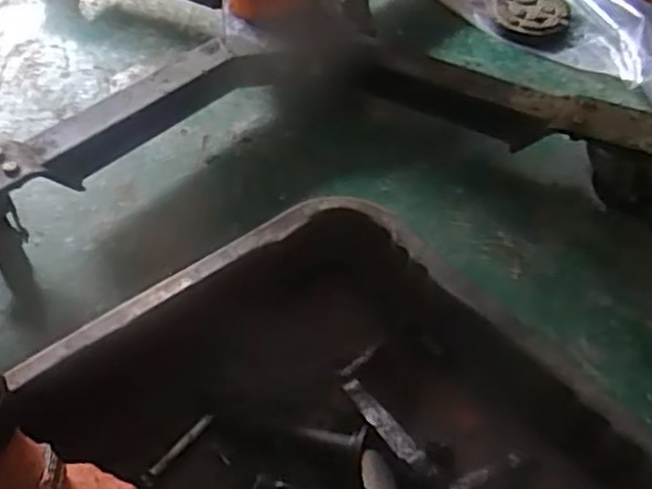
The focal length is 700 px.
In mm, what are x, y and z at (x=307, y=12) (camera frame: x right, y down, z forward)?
(-24, -303, 896)

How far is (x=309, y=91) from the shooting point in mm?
863

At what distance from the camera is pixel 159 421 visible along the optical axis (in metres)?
0.61

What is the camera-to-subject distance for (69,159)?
707 millimetres

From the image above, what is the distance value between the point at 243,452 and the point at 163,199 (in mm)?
330

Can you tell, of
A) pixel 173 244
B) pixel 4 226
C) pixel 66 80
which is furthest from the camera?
pixel 66 80

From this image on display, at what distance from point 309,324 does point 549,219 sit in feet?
1.03

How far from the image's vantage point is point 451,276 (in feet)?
2.07

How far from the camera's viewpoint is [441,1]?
105.3 centimetres

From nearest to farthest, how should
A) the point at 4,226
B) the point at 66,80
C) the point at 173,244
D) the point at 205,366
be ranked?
the point at 205,366 < the point at 4,226 < the point at 173,244 < the point at 66,80

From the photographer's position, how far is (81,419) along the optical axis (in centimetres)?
59.9

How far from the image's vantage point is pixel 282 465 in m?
0.61

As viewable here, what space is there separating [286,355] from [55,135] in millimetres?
342

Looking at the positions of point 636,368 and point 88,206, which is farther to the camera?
point 88,206

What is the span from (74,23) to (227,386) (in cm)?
67.7

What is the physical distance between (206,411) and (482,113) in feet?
1.48

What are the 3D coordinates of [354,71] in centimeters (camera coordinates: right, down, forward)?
(3.4, -20.8, 83.2)

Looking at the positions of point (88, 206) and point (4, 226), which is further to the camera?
point (88, 206)

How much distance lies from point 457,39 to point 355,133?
0.877 feet

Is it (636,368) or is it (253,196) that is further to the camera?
(253,196)

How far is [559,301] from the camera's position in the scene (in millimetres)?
720

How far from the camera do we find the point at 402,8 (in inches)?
42.26

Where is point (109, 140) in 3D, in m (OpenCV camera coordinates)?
(-0.233, -0.112, 0.732)
